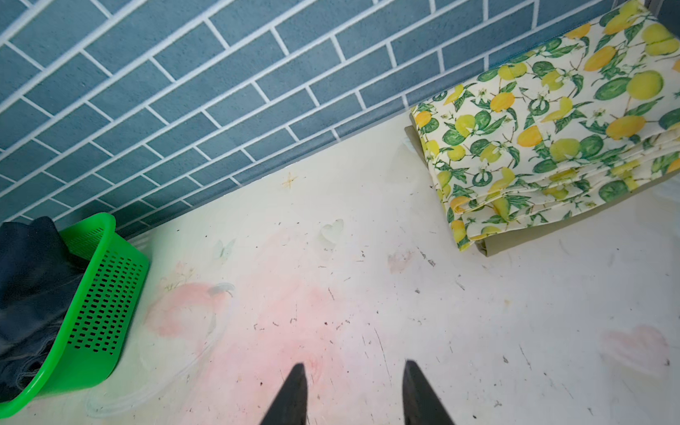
range to the spot at [510, 230] - 24.9 centimeters.
range to the spot at [160, 407] - 35.7 centimeters.
range to the spot at [110, 61] - 35.2 centimeters.
range to the spot at [234, 300] - 38.9 centimeters.
range to the spot at [588, 68] - 27.1 centimeters.
range to the spot at [269, 187] - 47.6 centimeters.
the spot at [492, 1] distance from viewpoint - 33.4 centimeters.
